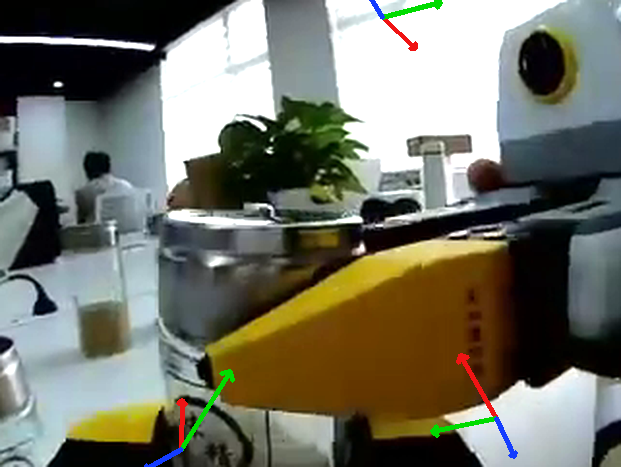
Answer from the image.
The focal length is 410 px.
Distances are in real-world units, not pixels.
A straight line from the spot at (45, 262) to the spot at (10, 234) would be 141 mm long.
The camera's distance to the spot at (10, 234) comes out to 940 mm.
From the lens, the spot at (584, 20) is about 96 mm away.
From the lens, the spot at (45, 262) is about 969 mm away.
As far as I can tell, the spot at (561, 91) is 111 mm from the camera.
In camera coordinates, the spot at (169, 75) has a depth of 4069 mm.
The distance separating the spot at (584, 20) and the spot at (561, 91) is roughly 27 mm.
